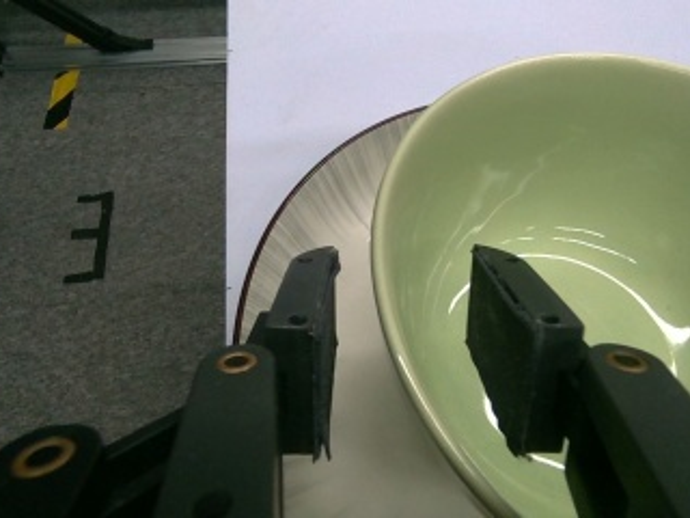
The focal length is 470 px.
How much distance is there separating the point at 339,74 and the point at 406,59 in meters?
0.03

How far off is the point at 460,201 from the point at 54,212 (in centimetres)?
95.9

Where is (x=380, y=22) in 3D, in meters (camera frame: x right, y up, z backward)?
(0.018, 0.120, -0.237)

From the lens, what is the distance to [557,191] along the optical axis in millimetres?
145

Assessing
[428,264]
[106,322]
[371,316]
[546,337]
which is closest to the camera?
[546,337]

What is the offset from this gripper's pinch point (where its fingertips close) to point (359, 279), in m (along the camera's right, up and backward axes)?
(-0.008, 0.001, -0.046)

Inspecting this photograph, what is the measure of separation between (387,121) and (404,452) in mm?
106

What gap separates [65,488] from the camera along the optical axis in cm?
4.9

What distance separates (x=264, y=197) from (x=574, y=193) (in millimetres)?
110

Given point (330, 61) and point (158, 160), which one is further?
point (158, 160)

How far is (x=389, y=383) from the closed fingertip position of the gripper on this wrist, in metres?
0.04

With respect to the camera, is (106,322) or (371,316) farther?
(106,322)

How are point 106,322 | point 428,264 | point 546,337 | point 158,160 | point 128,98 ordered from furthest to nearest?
point 128,98, point 158,160, point 106,322, point 428,264, point 546,337

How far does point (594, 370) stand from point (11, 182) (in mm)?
1114

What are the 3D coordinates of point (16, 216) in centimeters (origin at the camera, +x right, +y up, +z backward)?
(-61.7, 7.9, -88.9)

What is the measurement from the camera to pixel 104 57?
3.621 ft

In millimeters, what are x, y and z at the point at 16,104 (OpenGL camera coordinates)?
(-711, 334, -1024)

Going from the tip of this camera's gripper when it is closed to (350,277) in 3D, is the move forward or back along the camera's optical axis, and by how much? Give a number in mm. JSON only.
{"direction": "forward", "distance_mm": 45}

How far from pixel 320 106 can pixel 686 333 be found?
6.39 inches

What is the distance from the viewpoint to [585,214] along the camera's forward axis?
0.489 ft

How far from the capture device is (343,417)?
0.14 m

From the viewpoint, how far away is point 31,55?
109.7 cm

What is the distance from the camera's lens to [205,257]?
0.85 meters

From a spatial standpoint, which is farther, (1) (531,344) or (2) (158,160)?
(2) (158,160)

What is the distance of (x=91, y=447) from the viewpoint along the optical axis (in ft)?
0.18

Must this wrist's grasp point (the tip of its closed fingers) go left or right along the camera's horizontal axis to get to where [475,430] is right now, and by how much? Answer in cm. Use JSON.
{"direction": "right", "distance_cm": 2.5}

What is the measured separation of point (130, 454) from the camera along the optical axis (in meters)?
0.06
